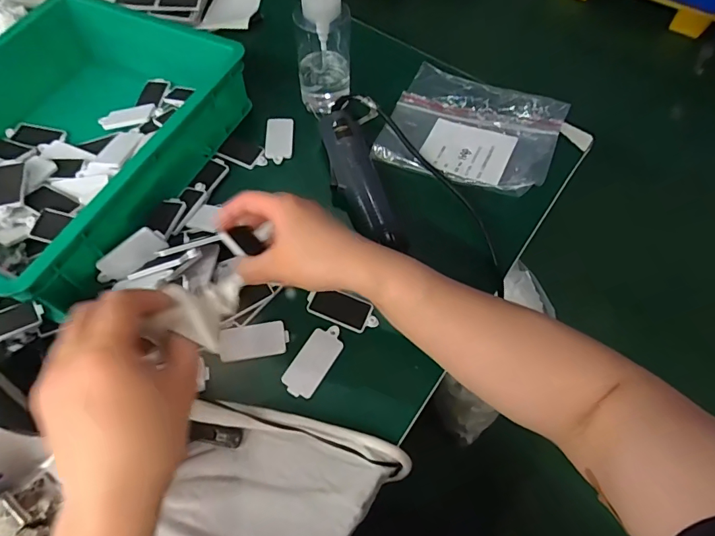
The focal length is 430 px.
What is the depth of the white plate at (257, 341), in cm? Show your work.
Opposite edges: (218, 346), (288, 336)
Physical size ≈ 6.7 cm
Apparent size = sqrt((288 - 218)^2 + (346 - 336)^2) = 71 px
Depth = focal length * physical size / apparent size = 430 * 6.7 / 71 = 40.6 cm
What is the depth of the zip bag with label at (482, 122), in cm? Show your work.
Opposite edges: (392, 113), (553, 158)
Physical size ≈ 20.5 cm
Apparent size = sqrt((553 - 392)^2 + (158 - 113)^2) = 167 px
Depth = focal length * physical size / apparent size = 430 * 20.5 / 167 = 52.8 cm
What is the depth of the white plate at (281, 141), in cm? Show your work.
Opposite edges: (280, 118), (277, 164)
Physical size ≈ 5.7 cm
Apparent size = sqrt((280 - 277)^2 + (164 - 118)^2) = 46 px
Depth = focal length * physical size / apparent size = 430 * 5.7 / 46 = 53.3 cm
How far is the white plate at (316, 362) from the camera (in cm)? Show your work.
Opposite edges: (338, 326), (290, 394)
Physical size ≈ 7.8 cm
Apparent size = sqrt((338 - 290)^2 + (394 - 326)^2) = 83 px
Depth = focal length * physical size / apparent size = 430 * 7.8 / 83 = 40.4 cm
